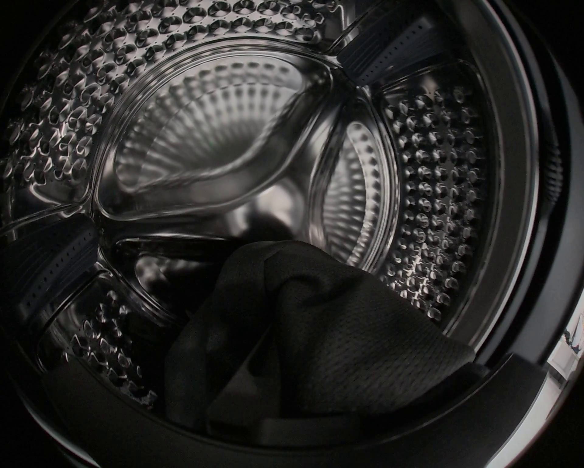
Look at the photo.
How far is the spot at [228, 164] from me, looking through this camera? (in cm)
I'd estimate 15.9 centimetres.
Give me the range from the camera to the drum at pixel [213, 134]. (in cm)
Maybe 15.5 centimetres.
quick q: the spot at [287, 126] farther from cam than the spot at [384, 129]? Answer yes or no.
no
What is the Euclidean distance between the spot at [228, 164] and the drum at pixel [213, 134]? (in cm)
It's about 4.6 centimetres.
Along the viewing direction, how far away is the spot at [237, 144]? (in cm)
About 16.0 centimetres.
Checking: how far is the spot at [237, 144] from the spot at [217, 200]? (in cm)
It comes to 6.8 centimetres.
